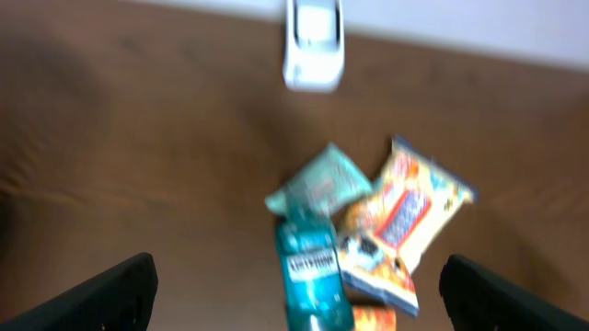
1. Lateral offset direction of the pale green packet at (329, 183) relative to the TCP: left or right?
Right, as far as I can tell.
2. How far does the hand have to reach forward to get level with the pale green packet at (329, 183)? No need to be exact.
27 cm.
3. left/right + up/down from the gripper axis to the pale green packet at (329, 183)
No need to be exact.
It's 4 cm to the right and 12 cm down.
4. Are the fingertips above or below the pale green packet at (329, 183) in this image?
The fingertips appear below the pale green packet at (329, 183) in the image.
